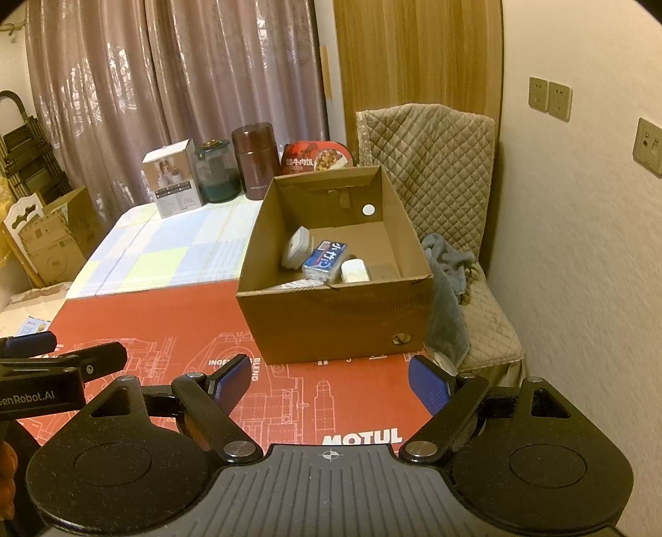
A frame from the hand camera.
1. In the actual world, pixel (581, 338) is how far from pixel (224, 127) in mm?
Approx. 1809 millimetres.
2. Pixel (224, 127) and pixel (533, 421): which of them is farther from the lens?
Pixel (224, 127).
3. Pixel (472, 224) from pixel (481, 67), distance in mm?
Approx. 511 millimetres.
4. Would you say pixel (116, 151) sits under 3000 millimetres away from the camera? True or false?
True.
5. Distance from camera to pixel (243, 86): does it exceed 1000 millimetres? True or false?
True.
